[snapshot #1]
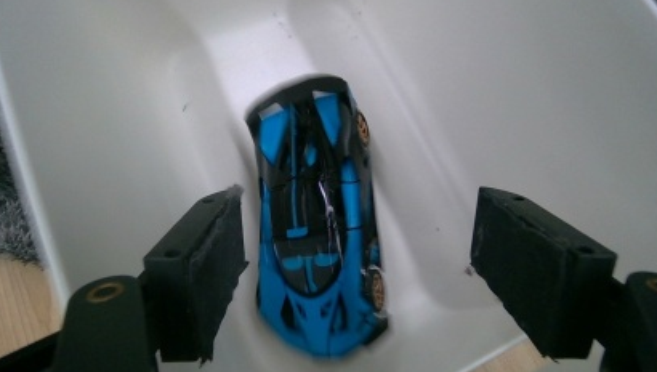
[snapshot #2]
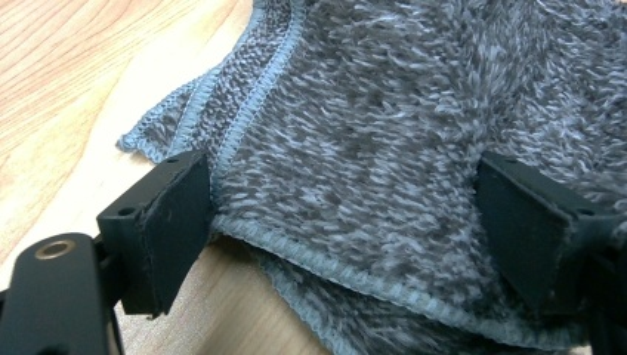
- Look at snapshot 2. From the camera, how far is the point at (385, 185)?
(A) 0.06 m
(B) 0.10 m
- B
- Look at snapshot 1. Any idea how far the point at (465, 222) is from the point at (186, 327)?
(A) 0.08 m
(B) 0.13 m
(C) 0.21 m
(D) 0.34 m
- C
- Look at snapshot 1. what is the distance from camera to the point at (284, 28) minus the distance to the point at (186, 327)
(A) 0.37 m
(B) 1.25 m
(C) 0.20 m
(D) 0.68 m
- C
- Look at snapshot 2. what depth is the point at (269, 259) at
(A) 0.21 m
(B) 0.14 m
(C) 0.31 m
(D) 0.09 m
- D
